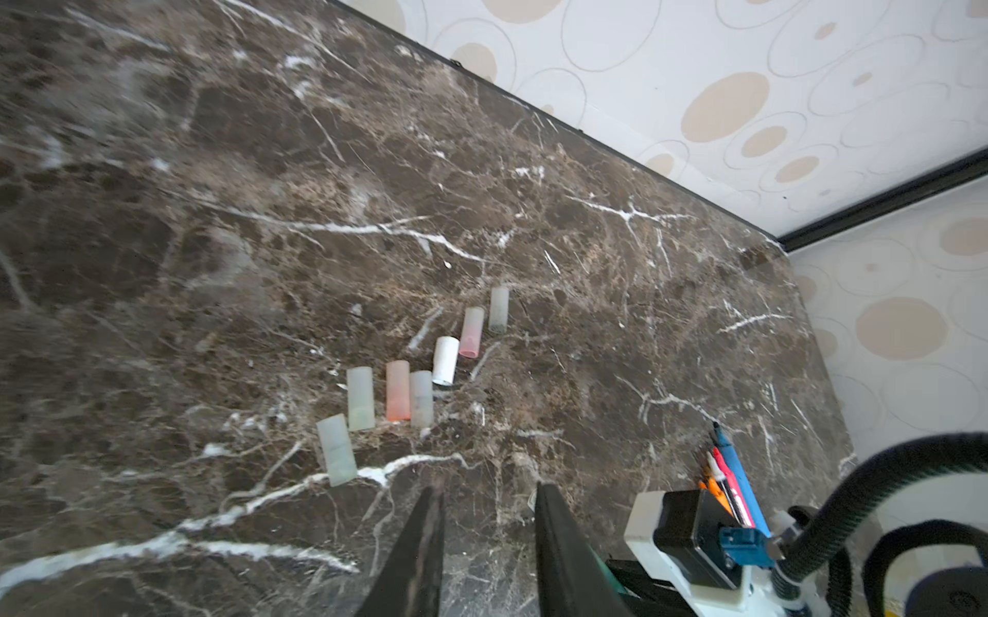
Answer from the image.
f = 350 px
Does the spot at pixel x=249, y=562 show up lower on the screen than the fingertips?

Yes

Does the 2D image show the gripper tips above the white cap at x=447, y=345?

No

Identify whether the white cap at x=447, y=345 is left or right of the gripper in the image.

Left

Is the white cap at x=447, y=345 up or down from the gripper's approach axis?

Down

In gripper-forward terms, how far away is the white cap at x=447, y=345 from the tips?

15.3cm

